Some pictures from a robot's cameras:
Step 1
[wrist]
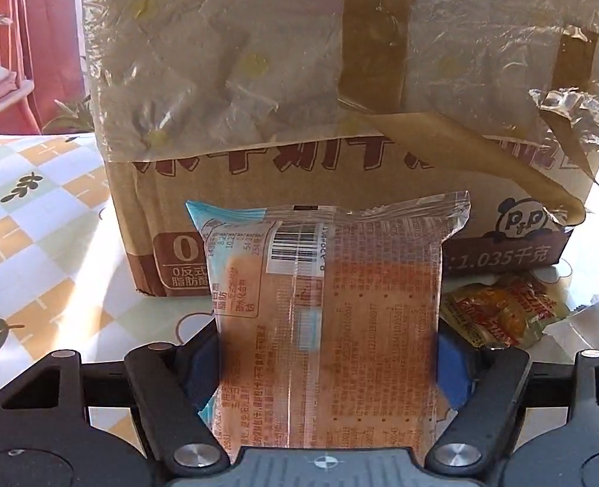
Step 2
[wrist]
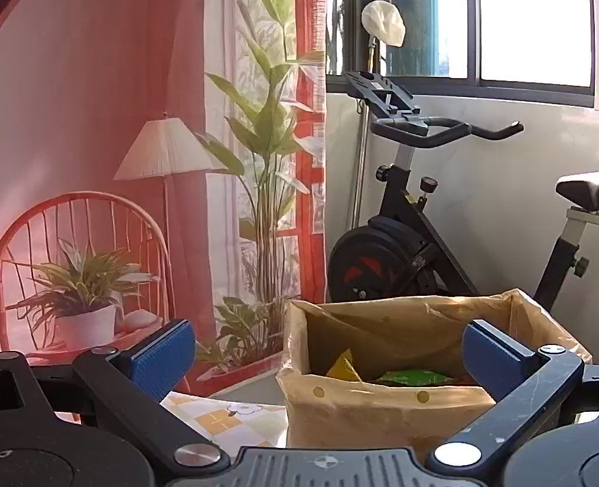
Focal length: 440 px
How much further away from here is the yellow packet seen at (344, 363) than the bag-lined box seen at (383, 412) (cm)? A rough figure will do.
13 centimeters

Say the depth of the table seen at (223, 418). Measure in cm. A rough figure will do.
64 centimeters

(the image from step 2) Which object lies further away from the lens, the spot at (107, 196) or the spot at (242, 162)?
the spot at (242, 162)

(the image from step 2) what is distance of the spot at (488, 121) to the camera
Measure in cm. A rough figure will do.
132 centimeters

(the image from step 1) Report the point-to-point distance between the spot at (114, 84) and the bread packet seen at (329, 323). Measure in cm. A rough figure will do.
13 centimeters

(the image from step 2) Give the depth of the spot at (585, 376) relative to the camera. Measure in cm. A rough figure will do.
8 centimeters

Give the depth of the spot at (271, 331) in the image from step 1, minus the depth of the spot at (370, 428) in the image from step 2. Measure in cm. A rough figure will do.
-23 centimeters

